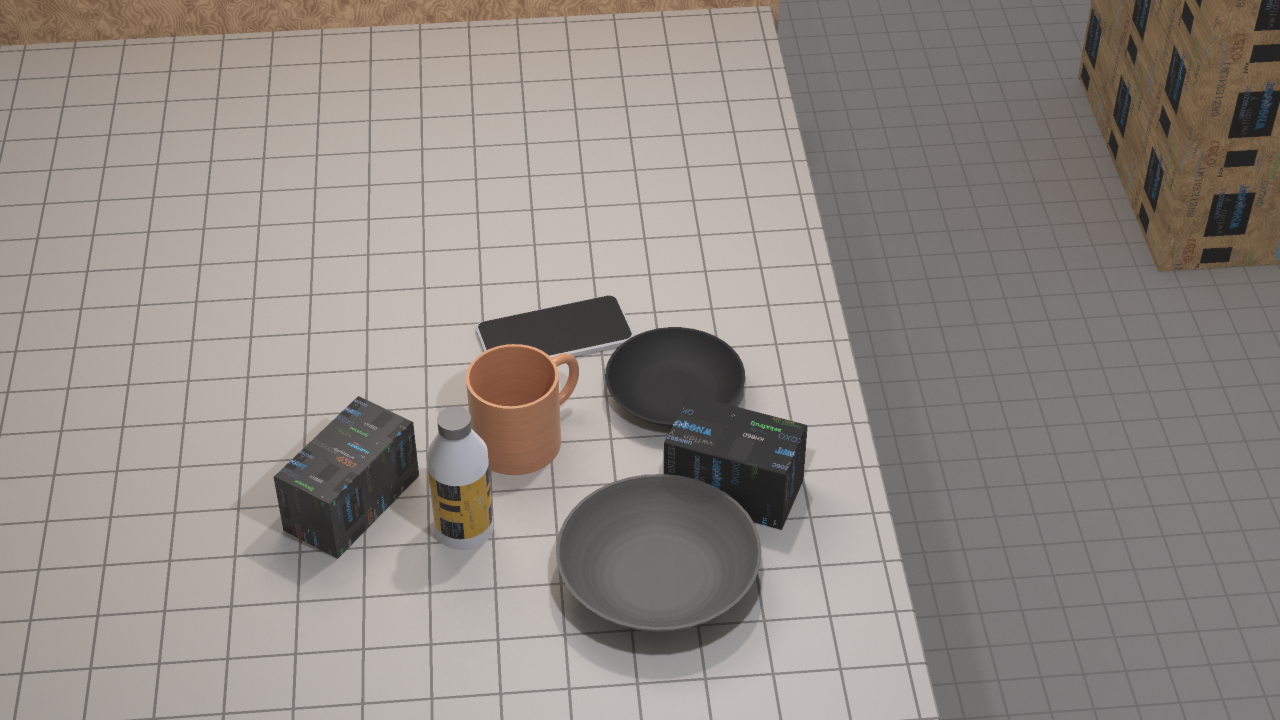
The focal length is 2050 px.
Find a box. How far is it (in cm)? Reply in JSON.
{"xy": [739, 456], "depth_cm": 187.6}
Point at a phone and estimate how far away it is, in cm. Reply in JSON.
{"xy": [561, 328], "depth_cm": 210.2}
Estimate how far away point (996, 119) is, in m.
3.66
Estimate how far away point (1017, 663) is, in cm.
278.1
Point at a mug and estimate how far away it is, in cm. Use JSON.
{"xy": [523, 426], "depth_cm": 192.1}
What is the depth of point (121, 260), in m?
2.19
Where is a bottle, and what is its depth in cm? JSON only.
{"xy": [459, 482], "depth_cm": 183.3}
